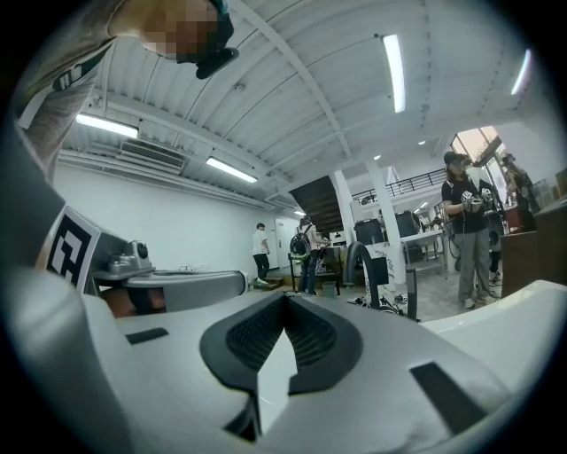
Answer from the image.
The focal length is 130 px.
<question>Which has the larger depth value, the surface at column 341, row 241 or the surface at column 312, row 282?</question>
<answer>the surface at column 341, row 241</answer>
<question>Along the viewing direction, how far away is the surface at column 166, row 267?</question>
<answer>about 7.1ft</answer>
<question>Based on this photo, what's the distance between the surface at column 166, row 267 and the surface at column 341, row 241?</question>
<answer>about 13.7ft</answer>
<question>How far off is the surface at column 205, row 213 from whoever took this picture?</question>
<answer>about 10.2ft</answer>
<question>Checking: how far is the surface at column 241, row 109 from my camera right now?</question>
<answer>about 5.0ft</answer>
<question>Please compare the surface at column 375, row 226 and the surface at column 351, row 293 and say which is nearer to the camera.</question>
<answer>the surface at column 351, row 293</answer>
